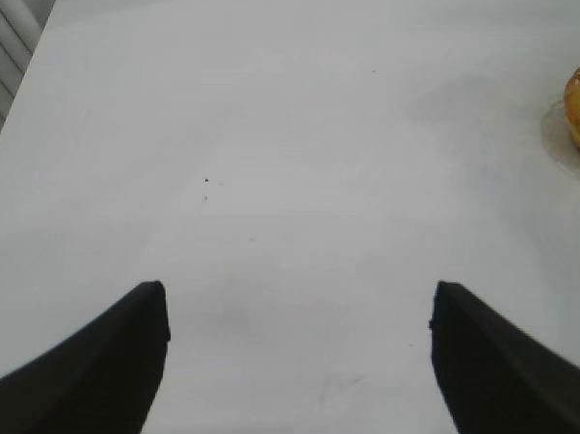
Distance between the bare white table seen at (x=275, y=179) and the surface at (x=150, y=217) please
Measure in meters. 0.111
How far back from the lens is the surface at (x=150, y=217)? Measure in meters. 0.424
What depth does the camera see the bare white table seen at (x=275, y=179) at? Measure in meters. 0.441
